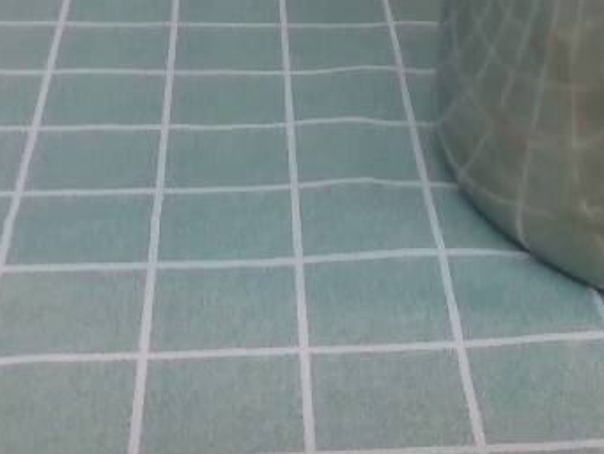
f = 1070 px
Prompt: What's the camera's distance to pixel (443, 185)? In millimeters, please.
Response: 407mm.

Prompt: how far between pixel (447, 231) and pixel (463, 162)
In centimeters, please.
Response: 2.6cm.

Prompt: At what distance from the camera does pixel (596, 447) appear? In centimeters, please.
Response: 30.8cm.

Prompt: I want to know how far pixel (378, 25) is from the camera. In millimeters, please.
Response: 504mm.

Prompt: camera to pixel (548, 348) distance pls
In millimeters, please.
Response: 340mm.

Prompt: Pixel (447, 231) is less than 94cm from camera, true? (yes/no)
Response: Yes.

